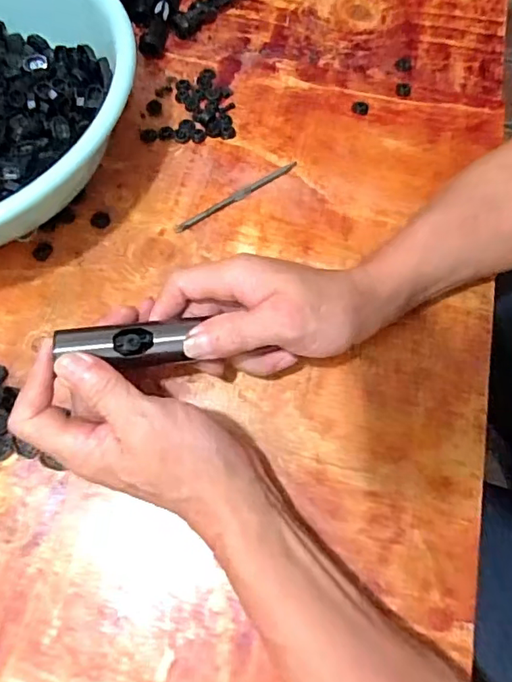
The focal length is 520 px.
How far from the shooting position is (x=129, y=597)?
35.3 cm

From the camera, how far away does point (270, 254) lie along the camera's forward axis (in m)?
0.411

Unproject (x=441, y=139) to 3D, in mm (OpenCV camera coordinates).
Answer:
(163, -179, 433)

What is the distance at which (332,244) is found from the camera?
0.409 metres

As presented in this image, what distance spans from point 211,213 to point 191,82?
0.147 meters

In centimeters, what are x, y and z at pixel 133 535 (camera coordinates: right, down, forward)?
(-7.5, 10.9, 36.1)

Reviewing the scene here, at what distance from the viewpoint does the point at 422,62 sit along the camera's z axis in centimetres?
46.0

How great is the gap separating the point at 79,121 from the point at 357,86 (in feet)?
0.847

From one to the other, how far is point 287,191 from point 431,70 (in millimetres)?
199

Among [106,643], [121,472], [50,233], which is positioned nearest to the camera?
[121,472]

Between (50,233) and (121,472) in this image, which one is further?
(50,233)

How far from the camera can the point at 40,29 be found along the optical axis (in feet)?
1.418

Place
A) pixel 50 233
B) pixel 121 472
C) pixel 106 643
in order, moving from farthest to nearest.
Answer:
pixel 50 233
pixel 106 643
pixel 121 472

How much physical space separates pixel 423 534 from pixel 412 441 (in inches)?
1.99

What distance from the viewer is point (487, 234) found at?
1.149ft

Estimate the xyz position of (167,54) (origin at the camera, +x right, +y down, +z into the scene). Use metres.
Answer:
(-0.089, -0.286, 0.464)

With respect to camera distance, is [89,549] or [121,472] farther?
[89,549]

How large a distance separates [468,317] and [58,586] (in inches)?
12.40

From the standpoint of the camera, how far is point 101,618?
1.149 feet

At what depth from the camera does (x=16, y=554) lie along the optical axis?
1.179 feet

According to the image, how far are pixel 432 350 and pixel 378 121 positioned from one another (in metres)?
0.208

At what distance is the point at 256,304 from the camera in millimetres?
314
